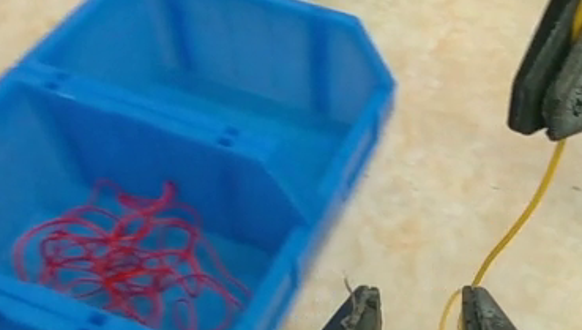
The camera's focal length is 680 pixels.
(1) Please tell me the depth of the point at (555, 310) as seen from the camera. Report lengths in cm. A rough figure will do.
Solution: 49 cm
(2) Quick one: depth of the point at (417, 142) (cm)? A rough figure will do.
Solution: 61 cm
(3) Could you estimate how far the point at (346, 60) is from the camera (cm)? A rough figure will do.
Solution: 57 cm
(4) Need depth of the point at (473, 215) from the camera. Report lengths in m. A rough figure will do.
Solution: 0.55 m
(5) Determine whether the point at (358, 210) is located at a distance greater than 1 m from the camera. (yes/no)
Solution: no
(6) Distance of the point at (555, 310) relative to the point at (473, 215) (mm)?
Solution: 105 mm
